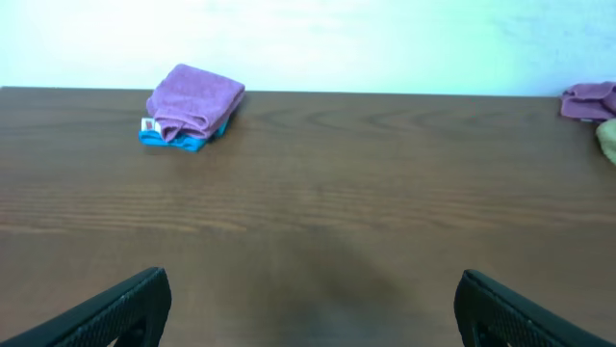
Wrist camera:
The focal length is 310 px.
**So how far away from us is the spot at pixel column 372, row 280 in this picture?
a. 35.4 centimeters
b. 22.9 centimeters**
a.

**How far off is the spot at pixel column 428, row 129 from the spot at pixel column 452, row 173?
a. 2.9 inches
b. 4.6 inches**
b.

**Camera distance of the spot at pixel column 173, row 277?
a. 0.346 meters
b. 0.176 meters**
a.

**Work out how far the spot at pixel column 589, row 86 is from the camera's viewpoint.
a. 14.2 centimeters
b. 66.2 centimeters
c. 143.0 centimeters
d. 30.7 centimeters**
b.

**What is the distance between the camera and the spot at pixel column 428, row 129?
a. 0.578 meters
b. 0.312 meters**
a.

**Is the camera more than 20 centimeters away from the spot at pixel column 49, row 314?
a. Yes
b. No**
a.

